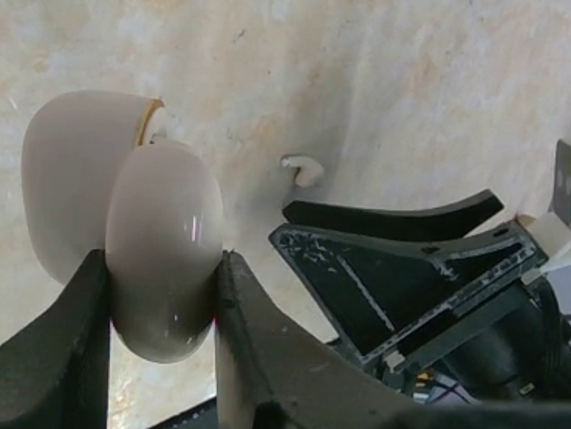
### The spot at pixel (59, 223) further away than the spot at pixel (423, 163)? Return a boolean.
False

### The spot at pixel (47, 25) vs the spot at pixel (415, 295): is the first one farther from the camera? Return a boolean.
False

### Quick one: how much further out is the spot at pixel (259, 212) than the spot at pixel (152, 214)?
28.2 centimeters

### How much distance lies between the spot at pixel (59, 223) and the spot at pixel (423, 163), point to point?
44.2 centimeters

